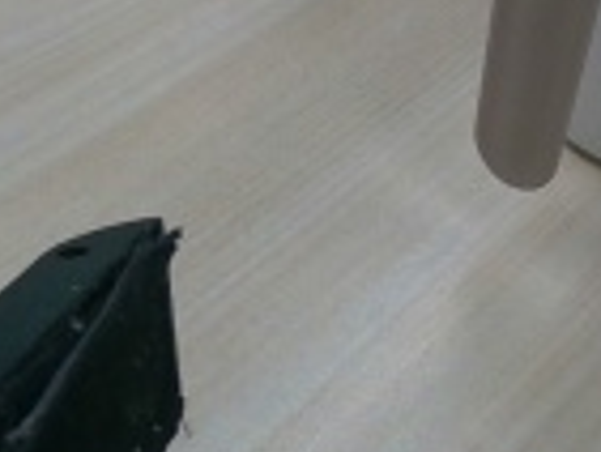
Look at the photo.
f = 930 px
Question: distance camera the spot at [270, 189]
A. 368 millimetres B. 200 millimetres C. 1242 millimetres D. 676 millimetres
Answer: B.

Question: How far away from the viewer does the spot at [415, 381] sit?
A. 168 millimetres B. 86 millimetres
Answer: A.

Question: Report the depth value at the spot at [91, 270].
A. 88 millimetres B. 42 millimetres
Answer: A.

